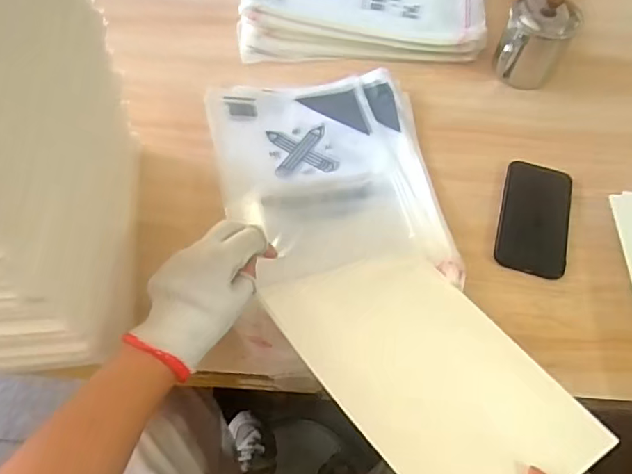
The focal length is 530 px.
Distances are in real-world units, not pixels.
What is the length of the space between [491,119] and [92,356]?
0.552 metres

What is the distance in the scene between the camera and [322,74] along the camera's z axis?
696 mm

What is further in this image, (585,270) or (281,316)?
(585,270)

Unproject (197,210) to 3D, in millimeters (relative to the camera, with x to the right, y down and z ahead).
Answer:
(-134, -29, 598)

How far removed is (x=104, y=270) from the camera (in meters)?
0.456

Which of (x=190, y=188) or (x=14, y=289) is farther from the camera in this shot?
(x=190, y=188)

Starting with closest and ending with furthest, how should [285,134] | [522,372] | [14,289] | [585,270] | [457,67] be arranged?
[14,289] → [522,372] → [585,270] → [285,134] → [457,67]

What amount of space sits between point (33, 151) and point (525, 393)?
1.325 feet

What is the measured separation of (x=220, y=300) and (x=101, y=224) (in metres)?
0.116

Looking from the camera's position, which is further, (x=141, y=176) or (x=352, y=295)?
(x=141, y=176)

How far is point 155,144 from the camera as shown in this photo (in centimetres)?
62.5

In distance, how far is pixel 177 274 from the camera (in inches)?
17.02

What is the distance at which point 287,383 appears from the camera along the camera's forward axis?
0.491m

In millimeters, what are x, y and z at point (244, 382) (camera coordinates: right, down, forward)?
(-66, 135, 490)

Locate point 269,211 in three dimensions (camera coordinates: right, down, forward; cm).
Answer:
(-5.0, -2.7, 56.5)

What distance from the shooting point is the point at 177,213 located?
0.588 metres

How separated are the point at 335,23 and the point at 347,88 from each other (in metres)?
0.103

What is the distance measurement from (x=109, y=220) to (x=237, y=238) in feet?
0.378

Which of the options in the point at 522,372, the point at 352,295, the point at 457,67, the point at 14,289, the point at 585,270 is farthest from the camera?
the point at 457,67

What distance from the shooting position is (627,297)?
54.2 centimetres

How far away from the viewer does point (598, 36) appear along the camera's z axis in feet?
2.500

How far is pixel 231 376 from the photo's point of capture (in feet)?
1.609

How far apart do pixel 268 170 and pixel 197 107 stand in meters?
0.139
